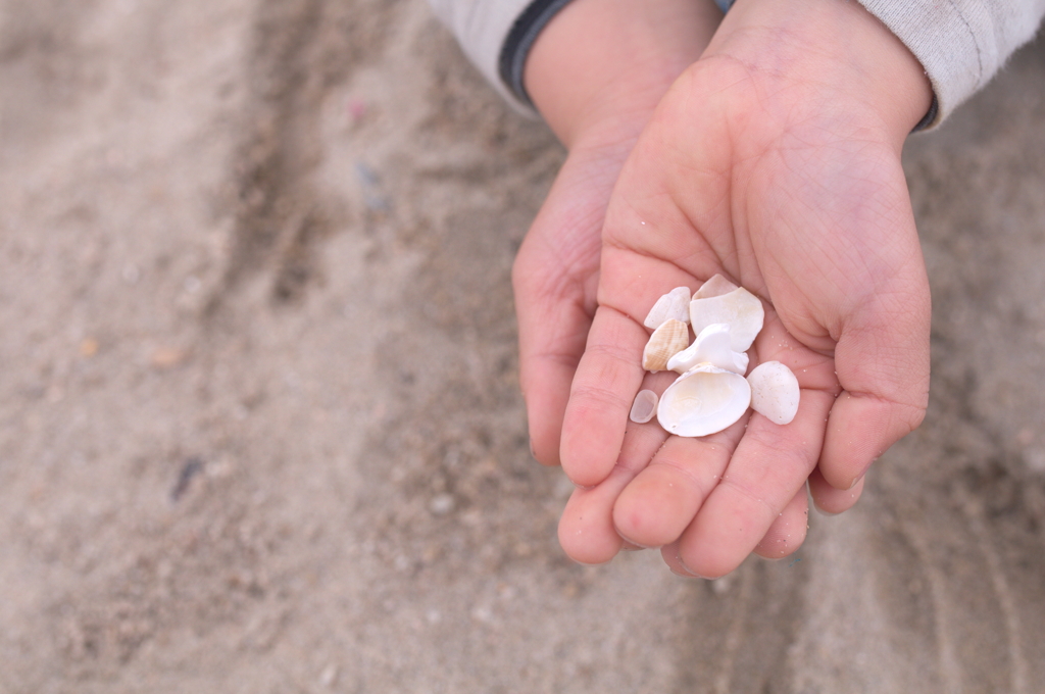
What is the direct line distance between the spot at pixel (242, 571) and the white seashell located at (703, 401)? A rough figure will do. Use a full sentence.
The 3D distance between the spot at pixel (242, 571) and the white seashell located at (703, 401) comes to 0.14 m.
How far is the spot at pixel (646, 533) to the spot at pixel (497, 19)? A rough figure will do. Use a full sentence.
The segment joining the spot at pixel (646, 533) and the spot at pixel (497, 19) has a length of 0.17 m.
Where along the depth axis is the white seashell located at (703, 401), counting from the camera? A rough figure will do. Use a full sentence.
The distance between the lens and the white seashell located at (703, 401) is 0.23 m.
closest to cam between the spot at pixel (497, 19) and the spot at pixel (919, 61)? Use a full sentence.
Comparing the spot at pixel (497, 19) with the spot at pixel (919, 61), the nearer to the camera is the spot at pixel (919, 61).
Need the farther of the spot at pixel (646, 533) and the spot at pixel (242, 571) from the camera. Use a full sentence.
Depth comparison of the spot at pixel (646, 533) and the spot at pixel (242, 571): the farther is the spot at pixel (242, 571).
